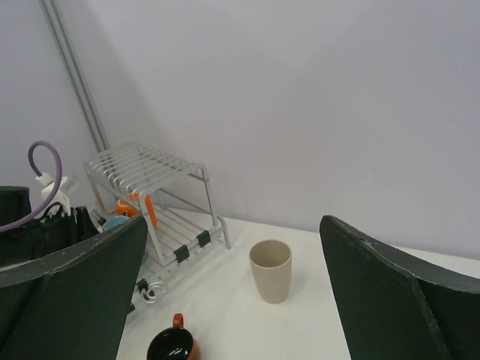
[request] fingertips to the dark mug, forward component along the approach axis only? In m, please.
[reply] 0.023 m
[request] How far should the hand move laterally to line up with the dark mug? In m, please.
[reply] 0.104 m to the left
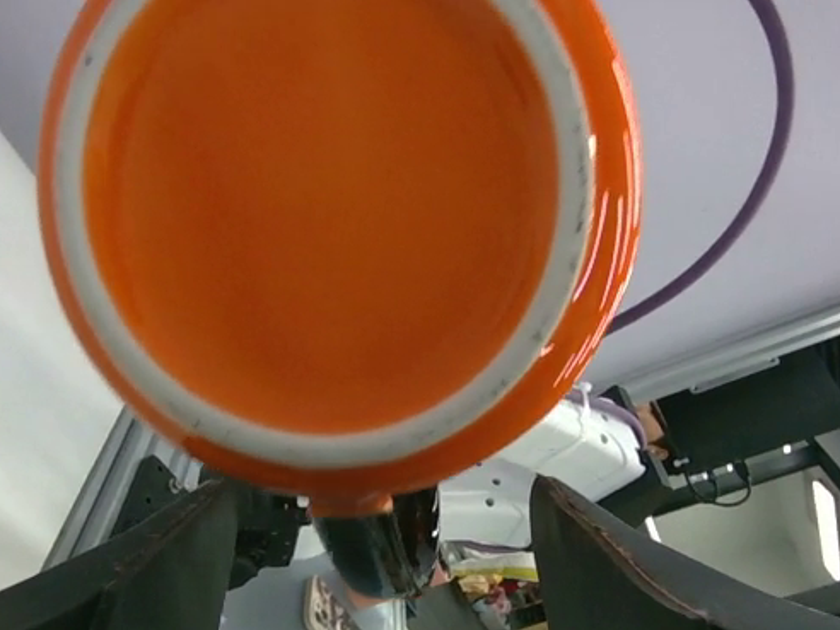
[request] How far should the hand move laterally to line up with the mug? In m, please.
[reply] 0.006 m to the left
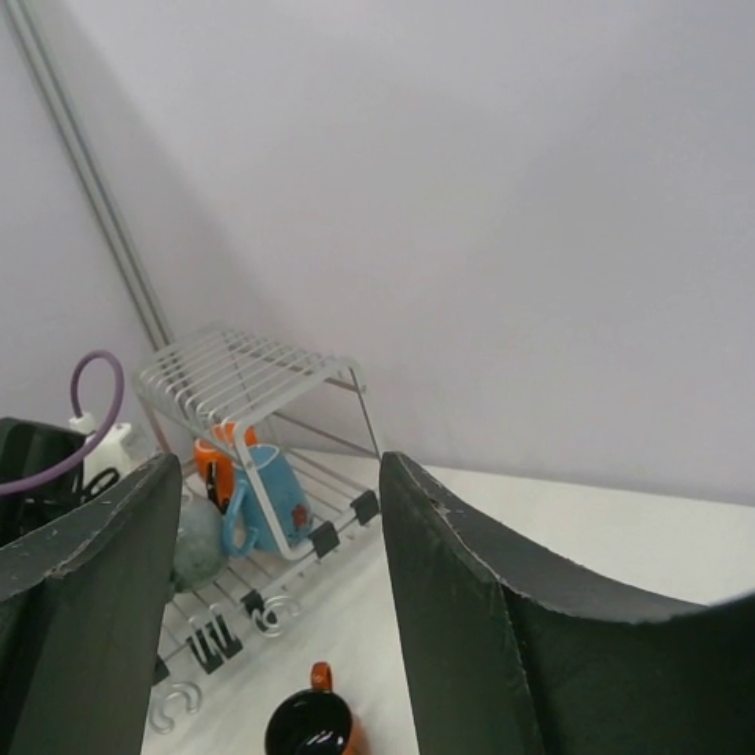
[request] How far should the hand move laterally to line up with the orange mug at (313, 722)? In m, please.
[reply] 0.020 m to the right
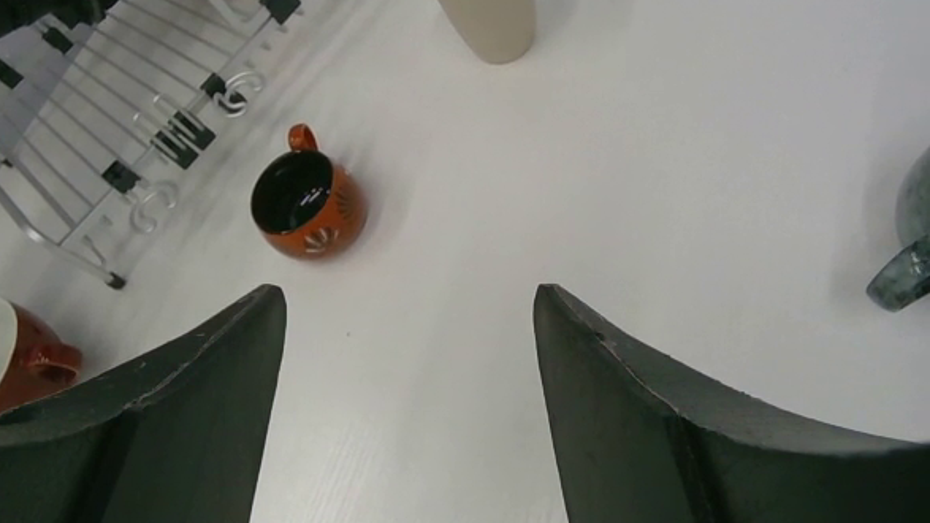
[request] How far should the hand move laterally to line up with the orange mug at (316, 222)? In m, please.
[reply] 0.072 m to the left
